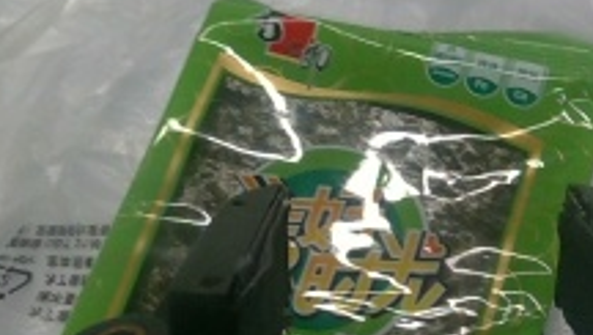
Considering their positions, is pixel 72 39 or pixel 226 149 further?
pixel 72 39

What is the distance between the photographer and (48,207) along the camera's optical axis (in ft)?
0.566

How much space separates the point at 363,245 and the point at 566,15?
3.44 inches

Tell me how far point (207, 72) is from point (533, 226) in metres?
0.090

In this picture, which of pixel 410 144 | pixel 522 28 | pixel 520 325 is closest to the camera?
pixel 520 325

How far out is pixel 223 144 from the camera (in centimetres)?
15.3

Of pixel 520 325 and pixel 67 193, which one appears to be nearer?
pixel 520 325

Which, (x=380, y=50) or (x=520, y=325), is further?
(x=380, y=50)

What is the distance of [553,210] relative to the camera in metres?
0.128

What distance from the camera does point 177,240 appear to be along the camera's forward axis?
14.7cm

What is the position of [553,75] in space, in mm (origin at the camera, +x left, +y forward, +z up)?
(-61, 136, 22)

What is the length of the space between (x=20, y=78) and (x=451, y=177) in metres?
0.122

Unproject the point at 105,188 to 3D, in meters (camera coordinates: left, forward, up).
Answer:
(0.054, 0.179, -0.006)

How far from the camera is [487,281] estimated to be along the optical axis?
0.413ft

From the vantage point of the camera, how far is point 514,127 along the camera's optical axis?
0.445 ft

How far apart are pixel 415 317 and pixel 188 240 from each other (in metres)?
0.057

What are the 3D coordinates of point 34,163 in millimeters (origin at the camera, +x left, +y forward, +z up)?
(70, 171, 1)

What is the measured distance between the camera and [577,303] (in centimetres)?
8.8

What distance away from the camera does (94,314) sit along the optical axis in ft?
0.475

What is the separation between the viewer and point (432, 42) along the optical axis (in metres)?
0.147

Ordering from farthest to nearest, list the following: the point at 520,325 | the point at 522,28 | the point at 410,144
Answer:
the point at 522,28, the point at 410,144, the point at 520,325

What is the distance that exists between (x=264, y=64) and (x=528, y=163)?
7.0 centimetres

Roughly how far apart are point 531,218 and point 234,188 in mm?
71
